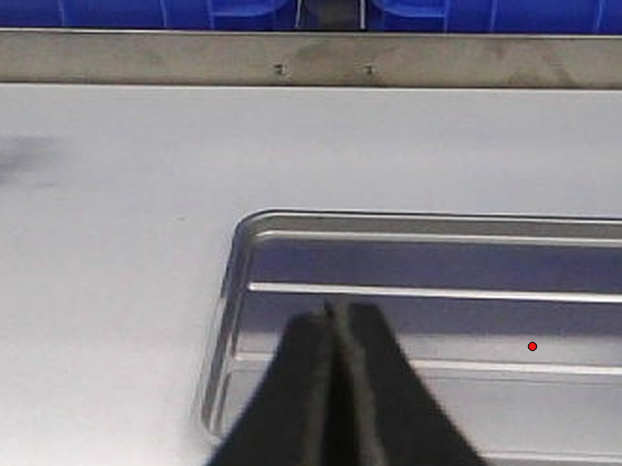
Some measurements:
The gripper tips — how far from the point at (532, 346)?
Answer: 274 mm
